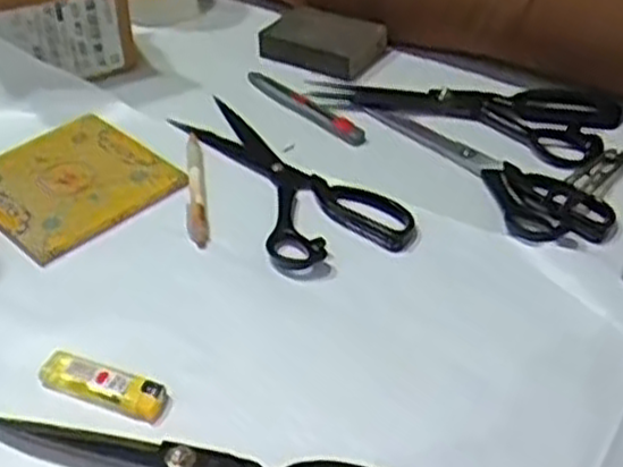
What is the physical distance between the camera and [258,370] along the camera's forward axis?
49.0 cm

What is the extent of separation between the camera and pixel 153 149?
26.20 inches

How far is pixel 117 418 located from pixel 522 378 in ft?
0.758

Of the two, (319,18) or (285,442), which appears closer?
(285,442)

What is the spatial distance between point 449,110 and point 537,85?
0.264ft

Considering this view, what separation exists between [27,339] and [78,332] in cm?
3.1

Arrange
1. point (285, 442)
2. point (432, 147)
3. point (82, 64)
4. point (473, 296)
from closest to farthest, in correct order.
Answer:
point (285, 442), point (473, 296), point (432, 147), point (82, 64)

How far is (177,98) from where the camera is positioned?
0.715 m

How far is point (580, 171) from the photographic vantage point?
62.8 cm

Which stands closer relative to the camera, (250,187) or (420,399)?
(420,399)

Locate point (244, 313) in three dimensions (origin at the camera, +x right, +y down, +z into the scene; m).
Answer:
(-0.041, 0.049, 0.522)

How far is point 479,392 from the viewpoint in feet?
1.587

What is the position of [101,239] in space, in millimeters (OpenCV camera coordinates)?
(-145, 4, 579)

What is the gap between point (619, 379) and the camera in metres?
0.497

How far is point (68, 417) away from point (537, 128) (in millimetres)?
410

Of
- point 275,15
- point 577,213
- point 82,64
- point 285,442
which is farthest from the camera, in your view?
point 275,15

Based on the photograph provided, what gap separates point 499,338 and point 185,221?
227mm

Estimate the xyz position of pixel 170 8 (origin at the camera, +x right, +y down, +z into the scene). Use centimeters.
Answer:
(-13.7, -21.9, 82.0)

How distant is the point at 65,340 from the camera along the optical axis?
515 millimetres

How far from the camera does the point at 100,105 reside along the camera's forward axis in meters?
0.705

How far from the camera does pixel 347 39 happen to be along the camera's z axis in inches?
30.65

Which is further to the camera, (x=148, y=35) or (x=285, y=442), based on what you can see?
(x=148, y=35)

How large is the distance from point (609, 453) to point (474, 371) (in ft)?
0.272
